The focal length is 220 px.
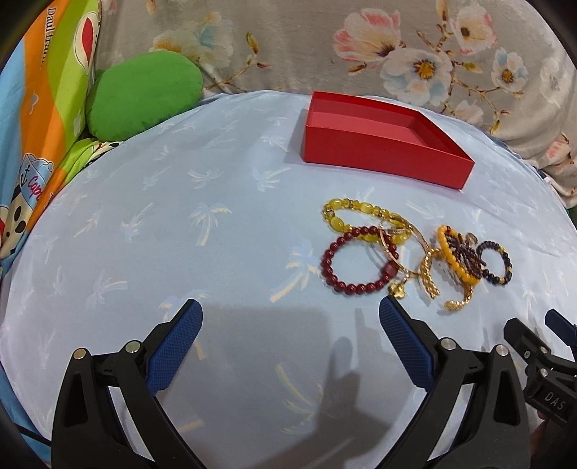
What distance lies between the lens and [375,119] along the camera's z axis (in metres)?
0.408

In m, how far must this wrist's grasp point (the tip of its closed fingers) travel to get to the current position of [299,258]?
0.045

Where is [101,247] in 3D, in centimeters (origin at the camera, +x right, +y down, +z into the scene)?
(-19.7, 1.4, 17.1)

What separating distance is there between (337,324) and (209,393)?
94mm

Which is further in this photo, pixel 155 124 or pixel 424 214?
pixel 155 124

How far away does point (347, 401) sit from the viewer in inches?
3.97

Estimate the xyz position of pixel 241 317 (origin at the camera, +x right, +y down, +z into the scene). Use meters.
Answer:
(-0.032, 0.056, 0.138)

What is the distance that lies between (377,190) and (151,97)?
1.733 feet

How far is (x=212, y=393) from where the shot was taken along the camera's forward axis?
0.102 meters

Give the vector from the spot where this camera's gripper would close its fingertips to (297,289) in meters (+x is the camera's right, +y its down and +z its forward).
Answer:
(0.006, 0.004, 0.024)

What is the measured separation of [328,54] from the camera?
1.437 feet

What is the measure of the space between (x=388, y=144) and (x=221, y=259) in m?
0.219

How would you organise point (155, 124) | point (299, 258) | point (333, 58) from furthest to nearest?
point (333, 58), point (155, 124), point (299, 258)

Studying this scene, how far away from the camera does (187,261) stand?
16.6 cm

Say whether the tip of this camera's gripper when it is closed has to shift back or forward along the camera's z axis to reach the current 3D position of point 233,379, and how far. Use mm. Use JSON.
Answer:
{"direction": "back", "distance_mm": 20}

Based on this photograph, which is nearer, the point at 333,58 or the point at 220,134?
the point at 220,134

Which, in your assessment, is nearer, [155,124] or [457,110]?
[155,124]

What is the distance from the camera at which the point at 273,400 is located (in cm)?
10.2

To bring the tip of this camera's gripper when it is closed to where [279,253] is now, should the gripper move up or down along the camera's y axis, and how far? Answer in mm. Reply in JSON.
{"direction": "up", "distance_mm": 20}

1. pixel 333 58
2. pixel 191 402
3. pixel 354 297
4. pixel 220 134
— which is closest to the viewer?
pixel 191 402

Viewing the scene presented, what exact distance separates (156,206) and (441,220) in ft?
1.035

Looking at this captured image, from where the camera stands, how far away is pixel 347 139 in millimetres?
234

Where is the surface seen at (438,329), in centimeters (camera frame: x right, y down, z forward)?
(11.2, 7.2, 12.7)

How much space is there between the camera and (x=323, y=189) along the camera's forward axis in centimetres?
22.9

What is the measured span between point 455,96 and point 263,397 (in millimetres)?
797

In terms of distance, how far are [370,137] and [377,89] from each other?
0.440 meters

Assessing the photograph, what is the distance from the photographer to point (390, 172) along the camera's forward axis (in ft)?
0.837
